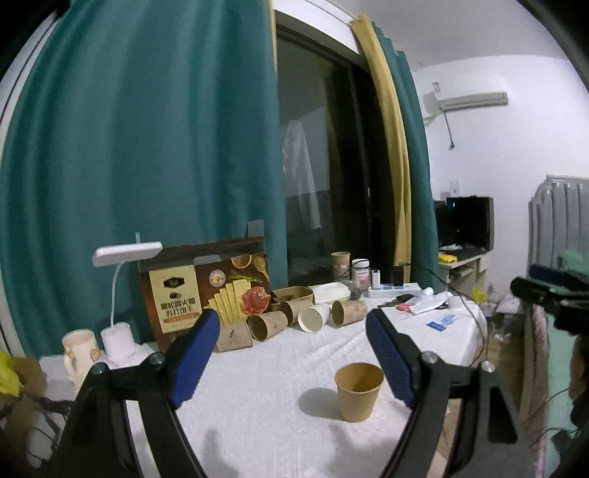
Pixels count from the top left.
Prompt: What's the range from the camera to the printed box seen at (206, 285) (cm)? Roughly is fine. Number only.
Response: 52

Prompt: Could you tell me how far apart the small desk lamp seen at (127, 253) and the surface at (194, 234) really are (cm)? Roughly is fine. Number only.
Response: 29

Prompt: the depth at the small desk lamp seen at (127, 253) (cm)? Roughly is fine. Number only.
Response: 33

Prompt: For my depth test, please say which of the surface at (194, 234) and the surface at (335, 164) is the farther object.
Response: surface at (335, 164)

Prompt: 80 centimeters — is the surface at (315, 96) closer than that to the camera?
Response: no

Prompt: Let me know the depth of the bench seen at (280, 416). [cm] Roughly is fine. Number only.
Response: 29

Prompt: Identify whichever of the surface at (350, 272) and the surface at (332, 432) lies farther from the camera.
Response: surface at (350, 272)

